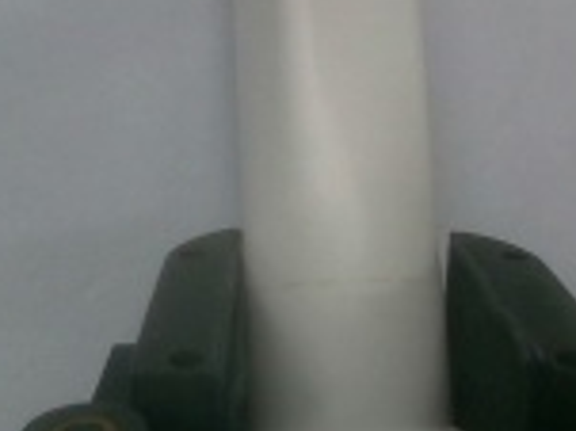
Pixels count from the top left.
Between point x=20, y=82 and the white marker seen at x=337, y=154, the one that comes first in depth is the white marker seen at x=337, y=154.
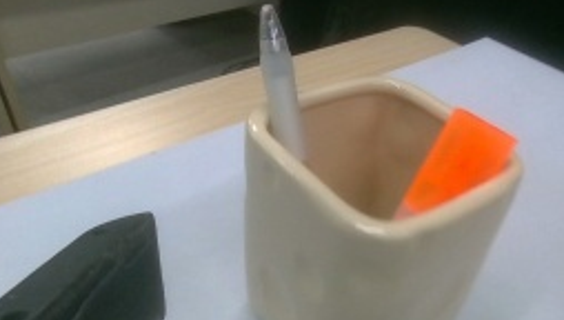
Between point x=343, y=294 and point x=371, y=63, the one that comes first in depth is point x=343, y=294.
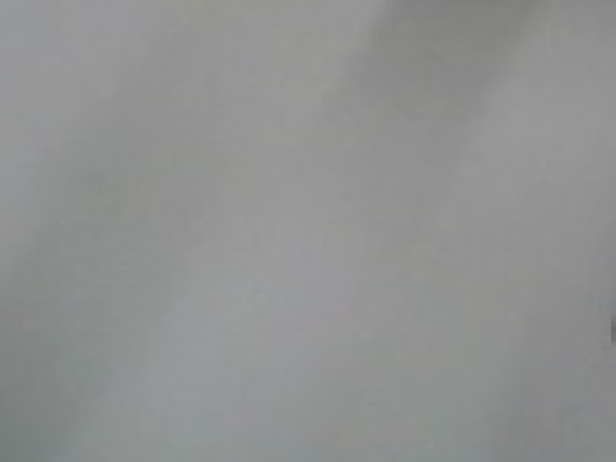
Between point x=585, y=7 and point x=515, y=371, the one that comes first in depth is point x=515, y=371.
